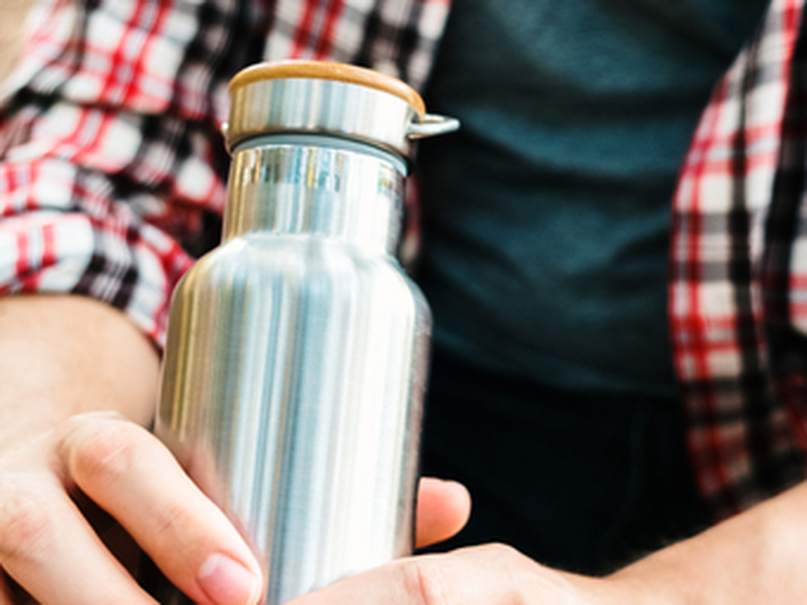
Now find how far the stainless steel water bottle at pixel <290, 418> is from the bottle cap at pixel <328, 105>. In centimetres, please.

The stainless steel water bottle at pixel <290, 418> lies at a distance from the bottle cap at pixel <328, 105> of about 8.2 centimetres.

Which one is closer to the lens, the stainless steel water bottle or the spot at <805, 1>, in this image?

Looking at the stainless steel water bottle and the spot at <805, 1>, the camera sits closer to the stainless steel water bottle.

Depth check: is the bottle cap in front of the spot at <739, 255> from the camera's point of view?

Yes.

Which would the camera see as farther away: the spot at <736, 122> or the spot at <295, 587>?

Of the pair the spot at <736, 122> and the spot at <295, 587>, the one farther out is the spot at <736, 122>.

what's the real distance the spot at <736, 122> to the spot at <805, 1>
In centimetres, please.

The direct distance between the spot at <736, 122> and the spot at <805, 1> works out to 5.5 centimetres.

